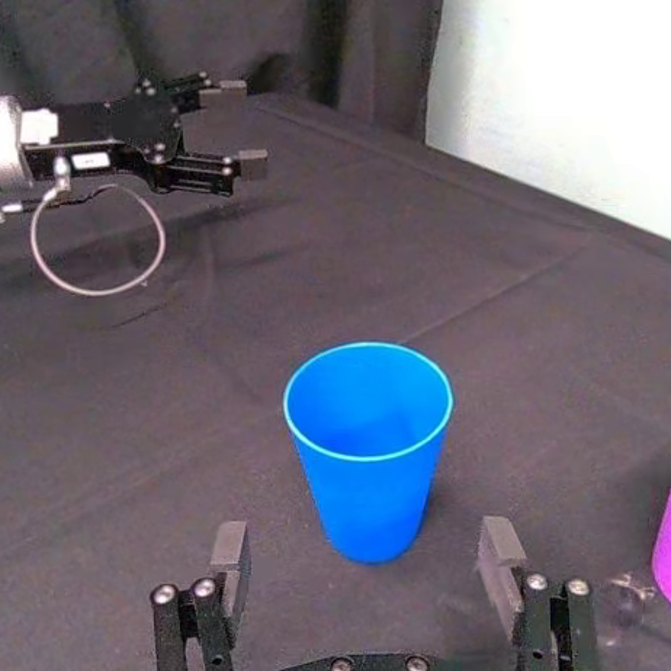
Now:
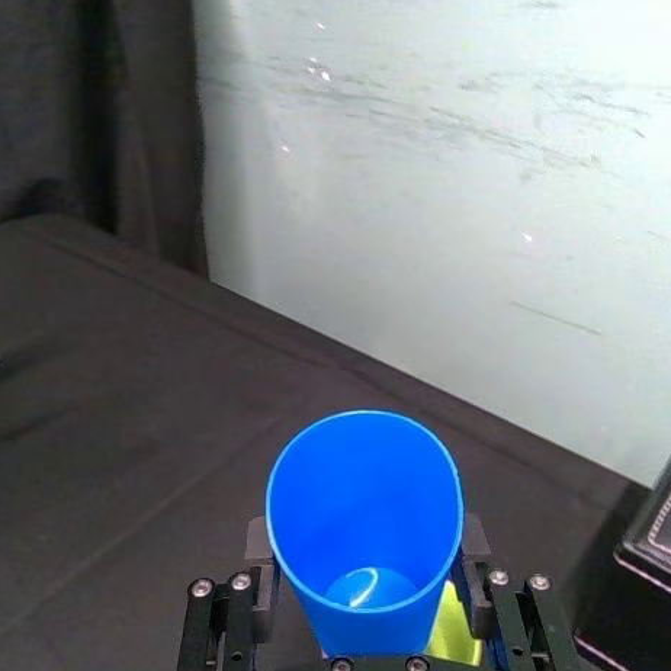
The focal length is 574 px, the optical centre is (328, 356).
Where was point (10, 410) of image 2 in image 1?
[253, 242]
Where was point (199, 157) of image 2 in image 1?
[434, 32]
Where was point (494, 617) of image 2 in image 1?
on the gripper
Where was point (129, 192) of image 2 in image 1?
[353, 75]
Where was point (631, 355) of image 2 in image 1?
out of view
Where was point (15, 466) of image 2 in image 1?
[261, 287]
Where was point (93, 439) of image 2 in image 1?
[336, 272]
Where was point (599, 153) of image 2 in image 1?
out of view
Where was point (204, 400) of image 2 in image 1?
[449, 250]
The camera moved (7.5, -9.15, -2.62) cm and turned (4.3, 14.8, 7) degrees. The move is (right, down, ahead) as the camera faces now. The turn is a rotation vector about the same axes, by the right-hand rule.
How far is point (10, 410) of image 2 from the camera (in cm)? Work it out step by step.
In image 1: (253, 242)
Lens distortion: small
With the camera's turn undone = (253, 242) rotated by (-4.3, -14.8, -7) degrees = (83, 300)
Shift in y = 300 - 410 = -110 px
Pixels from centre = 300 - 356 = -56 px
Depth = (focal length * move down - pixels from centre * move ahead) / shift = (574 * (-9.15) - (-56) * (-2.62)) / (-110) = (-5252.1 - 146.72) / (-110) = -5398.82 / (-110) = 49.1 cm
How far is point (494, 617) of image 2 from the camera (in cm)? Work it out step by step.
In image 1: it moves with the camera, so can't triangulate
Estimated depth ≈ 15.0 cm
